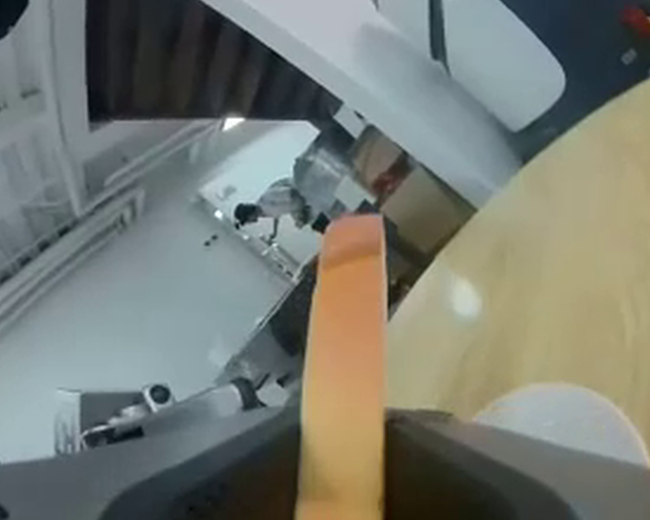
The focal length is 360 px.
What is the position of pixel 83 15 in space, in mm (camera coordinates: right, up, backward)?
(-1301, 1269, -1454)

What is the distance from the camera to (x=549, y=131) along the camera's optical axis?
1.020m

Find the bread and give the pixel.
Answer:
(346,414)

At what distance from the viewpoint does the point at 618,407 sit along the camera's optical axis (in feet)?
0.427

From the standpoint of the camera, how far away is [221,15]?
197.6cm

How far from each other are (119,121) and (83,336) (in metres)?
1.861

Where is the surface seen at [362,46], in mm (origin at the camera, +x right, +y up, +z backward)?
(136, 795, -1191)

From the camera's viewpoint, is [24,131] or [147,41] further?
[147,41]

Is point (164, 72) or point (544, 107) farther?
point (164, 72)

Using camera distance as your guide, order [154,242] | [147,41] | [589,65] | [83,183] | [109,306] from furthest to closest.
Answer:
1. [154,242]
2. [109,306]
3. [83,183]
4. [147,41]
5. [589,65]

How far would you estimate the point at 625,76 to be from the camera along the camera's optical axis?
2.518ft

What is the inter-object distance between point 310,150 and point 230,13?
1.350 m

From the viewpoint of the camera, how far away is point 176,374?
9.951ft

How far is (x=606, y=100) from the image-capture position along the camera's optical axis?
2.759ft

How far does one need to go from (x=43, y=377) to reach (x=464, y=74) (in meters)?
3.610

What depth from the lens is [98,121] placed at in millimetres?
2187

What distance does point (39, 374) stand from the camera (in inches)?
100.15

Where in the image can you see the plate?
[544, 424]

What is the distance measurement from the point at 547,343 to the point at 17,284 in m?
3.503
